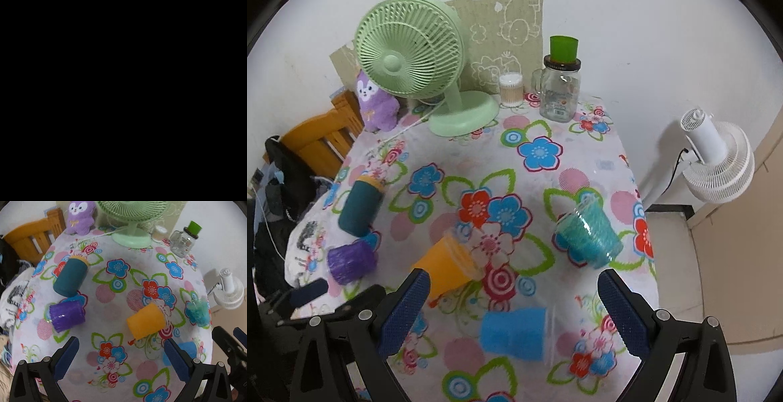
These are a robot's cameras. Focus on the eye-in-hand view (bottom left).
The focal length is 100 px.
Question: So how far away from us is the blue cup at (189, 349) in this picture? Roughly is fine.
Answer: About 19cm

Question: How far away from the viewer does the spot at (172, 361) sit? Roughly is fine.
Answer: About 8cm

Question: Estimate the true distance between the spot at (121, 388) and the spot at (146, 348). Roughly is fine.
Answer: About 12cm

